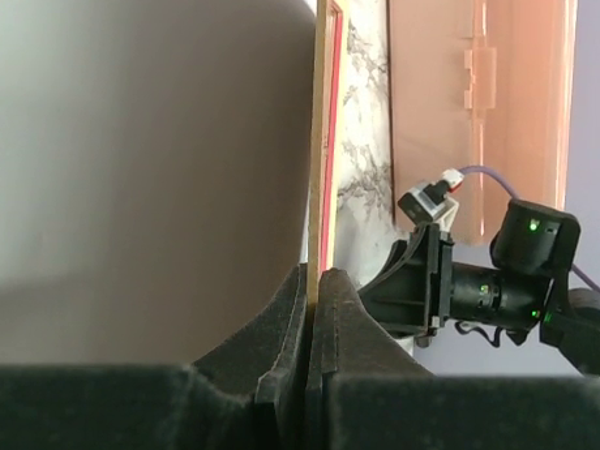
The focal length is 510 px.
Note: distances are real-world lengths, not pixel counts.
Query: Calculate the distance from the point at (146,56) to the point at (197,255). Tell me briefly.
Result: Best guess: 0.114 metres.
Query: The point at (415,118) — depth? Answer in a sentence.
Result: Its depth is about 0.632 metres.
Query: From where this photo was taken, how far away is the point at (11,258)? Answer in a sentence.
Result: The point at (11,258) sits about 0.205 metres away.
